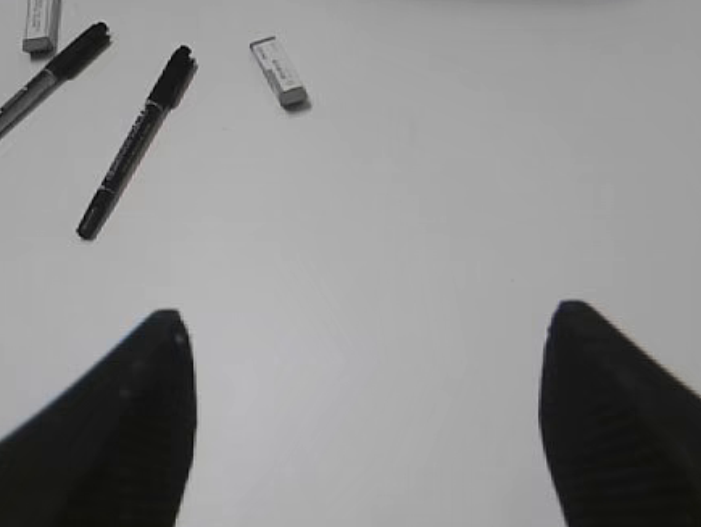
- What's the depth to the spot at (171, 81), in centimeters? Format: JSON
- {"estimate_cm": 45.8}
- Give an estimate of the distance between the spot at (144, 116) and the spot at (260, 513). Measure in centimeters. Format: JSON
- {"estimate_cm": 22.9}
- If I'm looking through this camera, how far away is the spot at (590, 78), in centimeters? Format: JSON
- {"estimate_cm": 45.5}
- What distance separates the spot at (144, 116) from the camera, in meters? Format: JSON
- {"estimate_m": 0.445}
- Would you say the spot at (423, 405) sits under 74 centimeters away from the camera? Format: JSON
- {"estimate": true}
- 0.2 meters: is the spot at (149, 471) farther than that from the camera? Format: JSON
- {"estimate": false}
